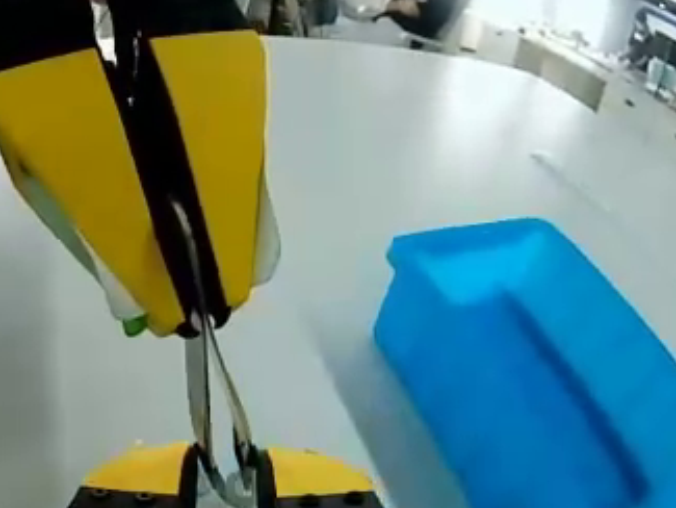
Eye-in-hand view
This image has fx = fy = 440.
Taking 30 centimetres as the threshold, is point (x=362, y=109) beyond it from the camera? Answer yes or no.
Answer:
yes
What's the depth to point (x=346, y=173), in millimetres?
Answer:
338
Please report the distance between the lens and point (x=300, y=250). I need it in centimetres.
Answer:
25.1
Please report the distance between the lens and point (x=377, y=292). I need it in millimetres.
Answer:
239
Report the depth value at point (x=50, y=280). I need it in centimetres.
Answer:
18.6
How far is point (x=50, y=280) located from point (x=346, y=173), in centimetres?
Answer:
22.6
